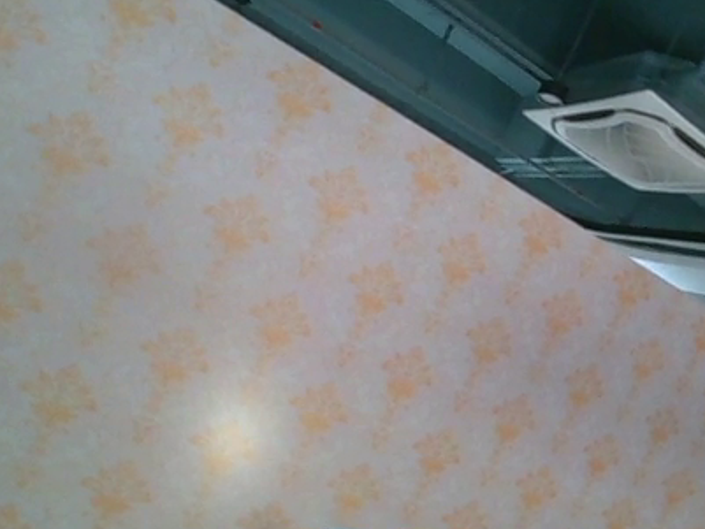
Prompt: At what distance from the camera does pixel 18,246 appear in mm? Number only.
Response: 528

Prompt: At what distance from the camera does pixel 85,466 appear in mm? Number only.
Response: 564

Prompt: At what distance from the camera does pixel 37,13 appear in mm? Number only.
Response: 515

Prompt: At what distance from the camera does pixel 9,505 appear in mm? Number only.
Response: 545

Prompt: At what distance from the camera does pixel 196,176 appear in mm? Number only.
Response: 571

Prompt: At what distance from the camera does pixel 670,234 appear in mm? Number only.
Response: 4336

